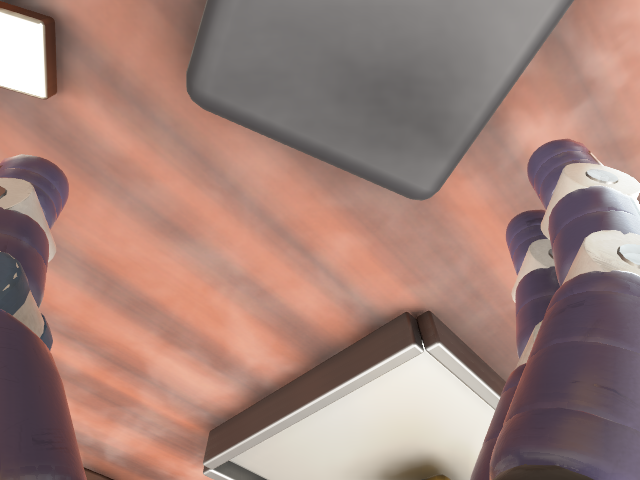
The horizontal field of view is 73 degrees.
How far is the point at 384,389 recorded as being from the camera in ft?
0.874

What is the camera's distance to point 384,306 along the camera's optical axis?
0.814 feet

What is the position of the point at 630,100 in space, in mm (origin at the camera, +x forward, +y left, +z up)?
(182, -131, 59)

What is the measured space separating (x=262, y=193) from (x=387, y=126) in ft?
0.239

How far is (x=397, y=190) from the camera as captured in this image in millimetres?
177

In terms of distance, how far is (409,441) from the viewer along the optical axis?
0.300 m

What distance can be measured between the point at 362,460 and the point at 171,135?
10.26 inches

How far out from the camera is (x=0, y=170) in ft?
0.369

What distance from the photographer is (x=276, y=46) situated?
142 millimetres

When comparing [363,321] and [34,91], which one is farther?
[363,321]

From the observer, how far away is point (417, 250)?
0.226 m

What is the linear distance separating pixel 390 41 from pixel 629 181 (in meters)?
0.083

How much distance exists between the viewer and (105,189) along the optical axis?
0.666 ft

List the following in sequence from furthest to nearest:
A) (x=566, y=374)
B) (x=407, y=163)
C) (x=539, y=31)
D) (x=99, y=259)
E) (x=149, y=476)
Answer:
(x=149, y=476)
(x=99, y=259)
(x=407, y=163)
(x=539, y=31)
(x=566, y=374)

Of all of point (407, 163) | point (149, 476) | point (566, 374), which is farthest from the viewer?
point (149, 476)

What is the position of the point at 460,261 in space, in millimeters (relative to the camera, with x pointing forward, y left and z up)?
(230, -75, -12)

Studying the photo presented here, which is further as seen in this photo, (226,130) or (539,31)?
(226,130)

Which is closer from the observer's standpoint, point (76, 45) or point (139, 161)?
point (76, 45)

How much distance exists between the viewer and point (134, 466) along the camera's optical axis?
346mm

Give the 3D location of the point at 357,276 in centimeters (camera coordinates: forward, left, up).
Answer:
(23.5, -2.1, -2.0)

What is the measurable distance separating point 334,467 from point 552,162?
285 millimetres

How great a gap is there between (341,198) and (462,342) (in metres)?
0.125

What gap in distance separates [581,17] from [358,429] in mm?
259
